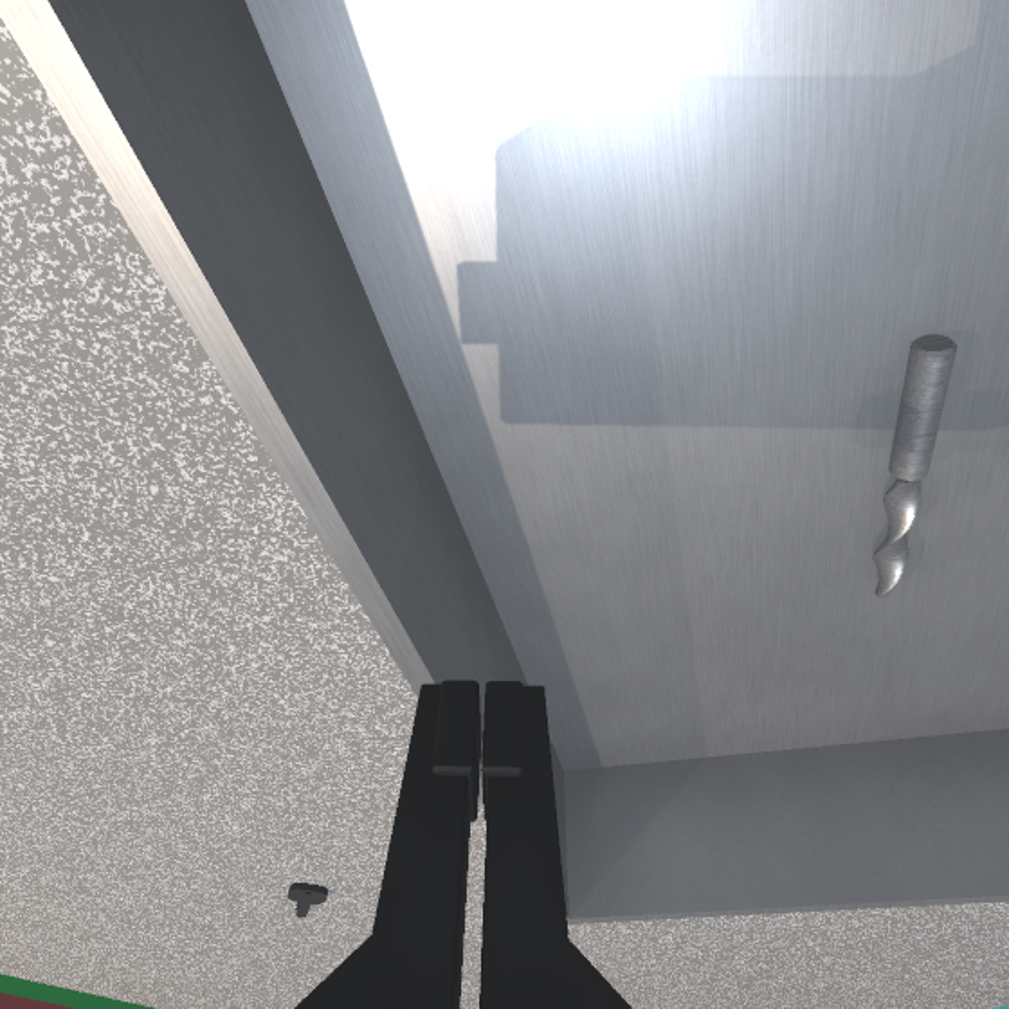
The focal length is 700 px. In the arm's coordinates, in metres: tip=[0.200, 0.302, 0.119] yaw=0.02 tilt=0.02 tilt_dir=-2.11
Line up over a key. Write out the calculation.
Key: pixel (307, 896)
Going straight down, the gripper lands at: (501, 405)
Gap right in the picture ≈ -0.115 m
Gap up in the picture ≈ -0.335 m
Picture right, in the arm's axes = (cos(yaw), sin(yaw)) = (cos(0.02), sin(0.02)) = (1.000, 0.020)
Picture up, in the arm's axes = (-sin(yaw), cos(yaw)) = (-0.020, 1.000)
Move = gap right × picture right + gap up × picture up = -0.115 × (1.000, 0.020) + (-0.335) × (-0.020, 1.000) = (-0.108, -0.337) m
New position = tip + move = (0.200, 0.302) + (-0.108, -0.337) = (0.092, -0.035) m
Length of the move = √((-0.108)² + (-0.337)²) = 0.354 m
Lined up already (within 0.02 m)? 0.354 ≥ 0.02, so no
